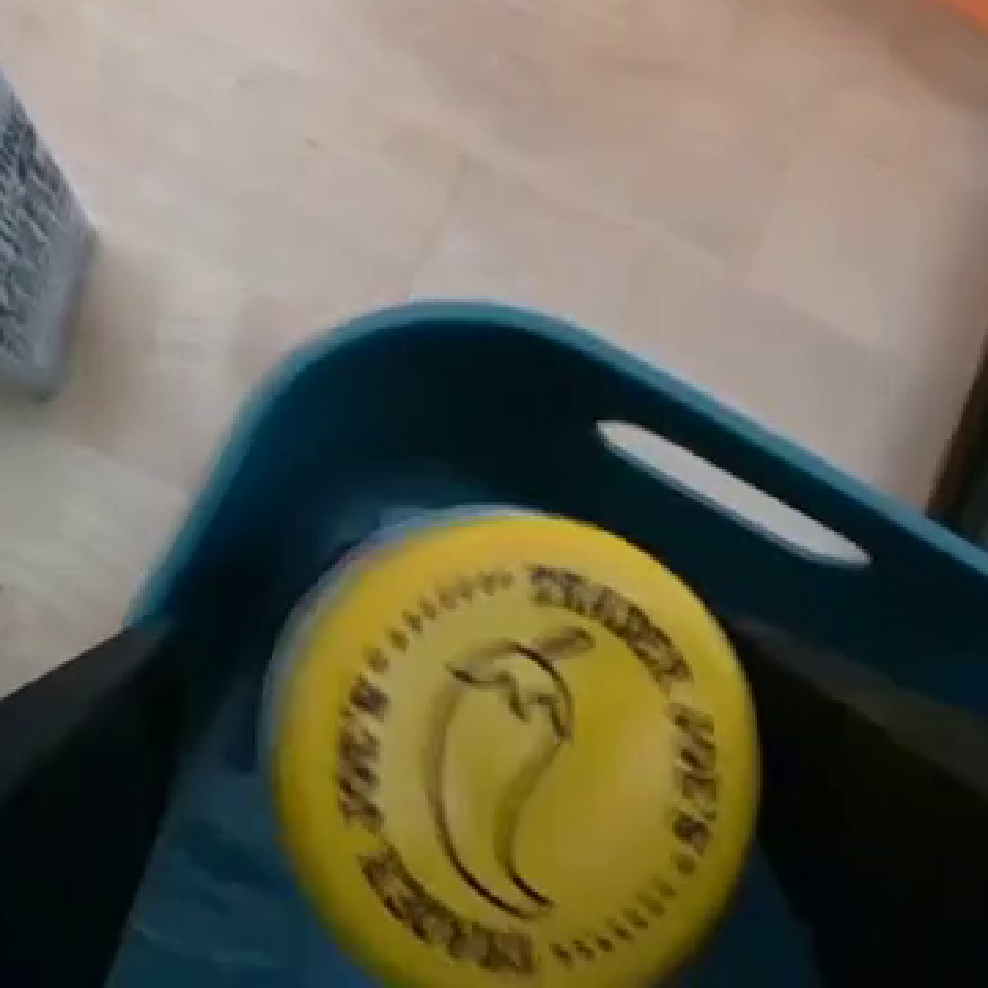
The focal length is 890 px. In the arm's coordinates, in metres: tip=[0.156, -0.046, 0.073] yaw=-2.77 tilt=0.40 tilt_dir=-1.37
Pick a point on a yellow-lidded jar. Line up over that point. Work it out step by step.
Yellow-lidded jar: pixel (509, 742)
Spot straight below the gripper: (456, 650)
Gap right in the image: about 0.001 m
Gap up in the image: about -0.006 m
Image right, in the arm's axes = (cos(yaw), sin(yaw)) = (cos(-2.77), sin(-2.77)) = (-0.932, -0.363)
Image up, in the arm's axes = (-sin(yaw), cos(yaw)) = (0.363, -0.932)
Move = gap right * image right + gap up * image up = 0.001 * (-0.932, -0.363) + (-0.006) * (0.363, -0.932) = (-0.003, 0.005) m
New position = tip + move = (0.156, -0.046) + (-0.003, 0.005) = (0.153, -0.041) m
Length of the move = sqrt((-0.003)^2 + 0.005^2) = 0.006 m
Lined up to begin with (within 0.02 m)? 0.006 < 0.02, so yes
